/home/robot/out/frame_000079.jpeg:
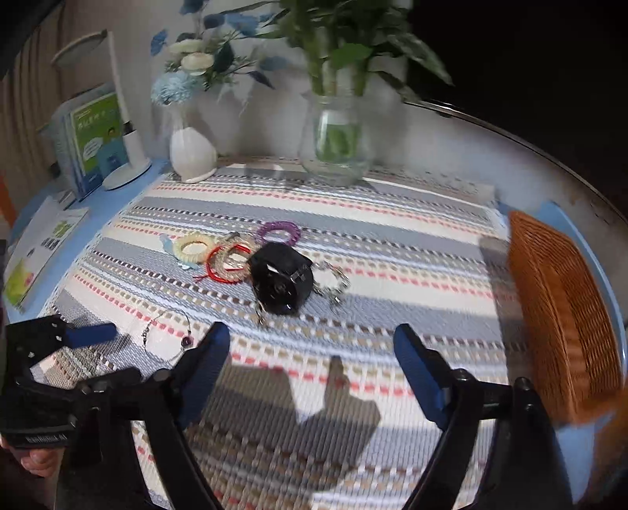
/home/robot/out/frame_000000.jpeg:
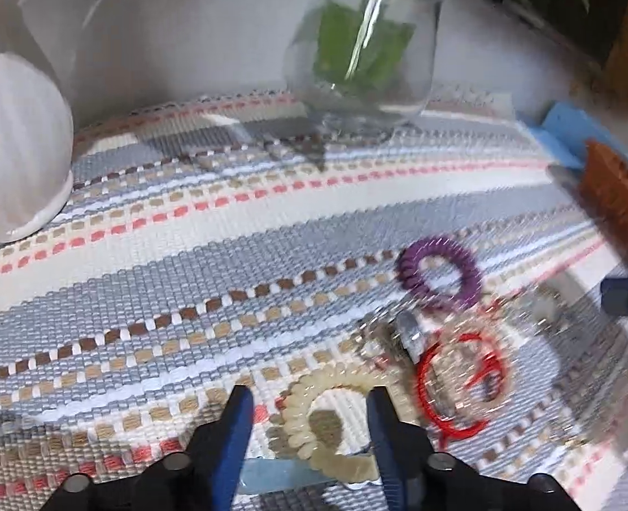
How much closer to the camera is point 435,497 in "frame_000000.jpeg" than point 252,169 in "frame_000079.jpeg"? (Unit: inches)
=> 15.0
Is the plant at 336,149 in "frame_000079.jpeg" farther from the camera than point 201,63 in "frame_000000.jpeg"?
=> yes
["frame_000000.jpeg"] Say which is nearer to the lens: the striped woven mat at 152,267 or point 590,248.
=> striped woven mat at 152,267
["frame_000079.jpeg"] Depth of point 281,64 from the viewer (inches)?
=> 12.0
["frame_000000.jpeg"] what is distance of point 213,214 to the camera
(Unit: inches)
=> 7.8
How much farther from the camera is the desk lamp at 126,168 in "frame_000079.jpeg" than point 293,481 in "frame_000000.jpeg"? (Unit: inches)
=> 15.2
